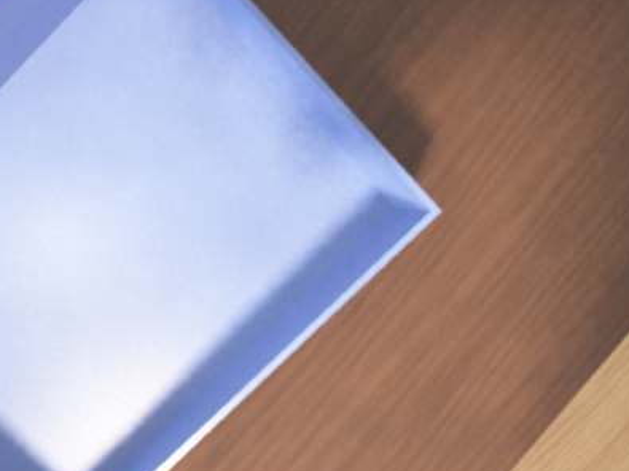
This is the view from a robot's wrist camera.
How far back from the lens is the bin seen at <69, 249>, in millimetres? about 276 millimetres
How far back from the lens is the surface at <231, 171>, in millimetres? about 282 millimetres
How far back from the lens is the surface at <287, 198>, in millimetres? about 286 millimetres
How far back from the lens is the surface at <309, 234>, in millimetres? about 288 millimetres
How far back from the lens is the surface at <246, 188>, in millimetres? about 283 millimetres
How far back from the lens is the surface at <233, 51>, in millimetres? about 278 millimetres
